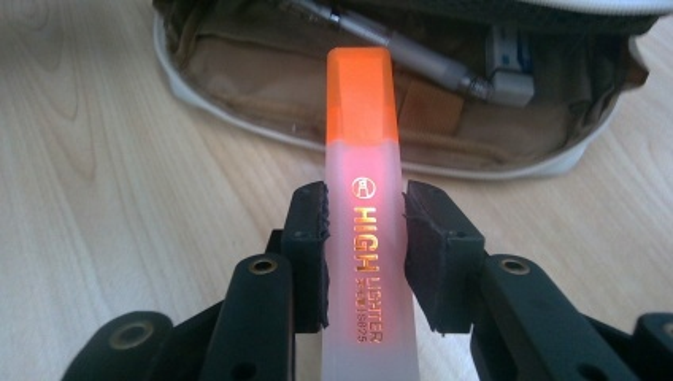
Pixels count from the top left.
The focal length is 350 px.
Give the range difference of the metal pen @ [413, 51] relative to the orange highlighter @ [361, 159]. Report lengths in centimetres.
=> 7.2 centimetres
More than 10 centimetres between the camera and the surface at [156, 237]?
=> yes
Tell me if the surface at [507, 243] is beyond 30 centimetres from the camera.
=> no
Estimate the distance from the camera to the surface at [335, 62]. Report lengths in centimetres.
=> 10.6 centimetres
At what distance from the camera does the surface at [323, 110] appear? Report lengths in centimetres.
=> 16.6 centimetres
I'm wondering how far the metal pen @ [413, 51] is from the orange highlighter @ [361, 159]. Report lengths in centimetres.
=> 9.7 centimetres
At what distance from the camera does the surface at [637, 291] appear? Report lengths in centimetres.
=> 13.6 centimetres
